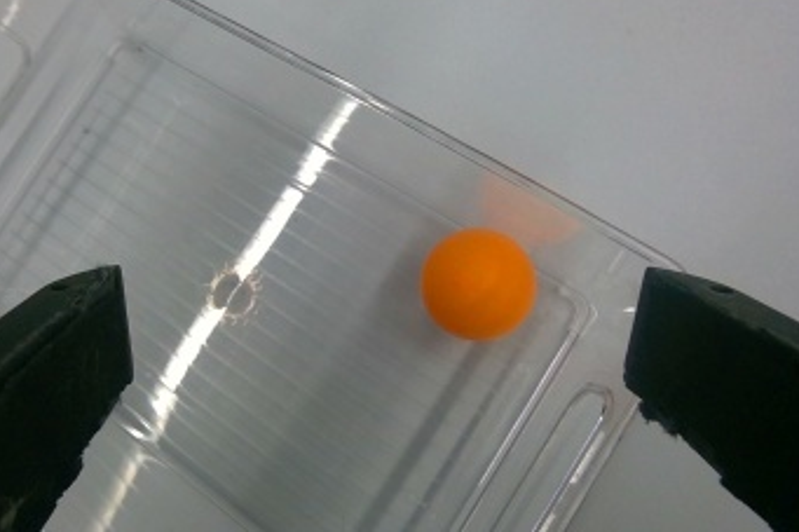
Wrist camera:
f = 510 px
The width across the orange ball works out to 1.6 inches.
From where the picture was taken, the orange ball is about 6.9 inches away.
